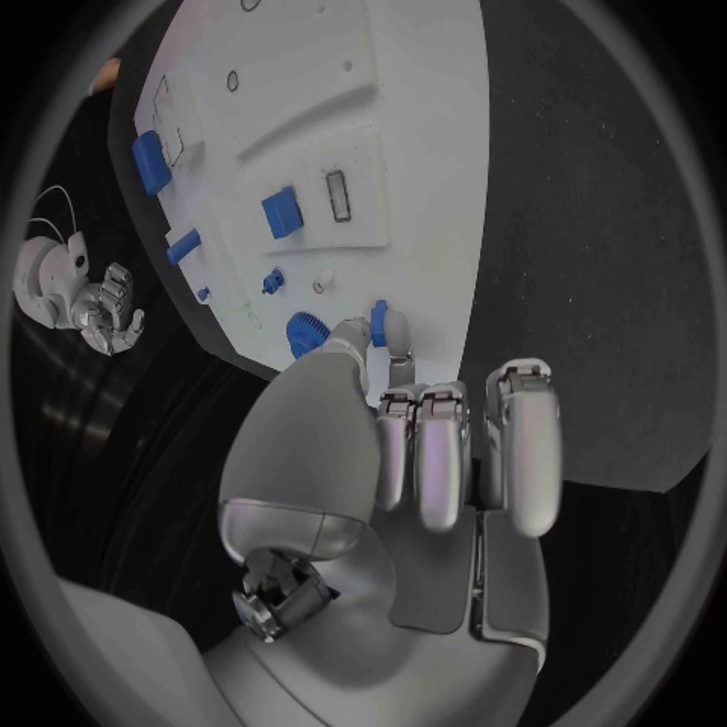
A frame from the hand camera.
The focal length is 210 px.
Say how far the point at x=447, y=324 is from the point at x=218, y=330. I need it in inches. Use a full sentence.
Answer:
In the real scene, the point at x=447, y=324 and the point at x=218, y=330 are separated by 15.9 in, point to point.
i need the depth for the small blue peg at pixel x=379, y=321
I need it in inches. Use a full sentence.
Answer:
Relative to the camera, the small blue peg at pixel x=379, y=321 sits at a depth of 5.3 in.
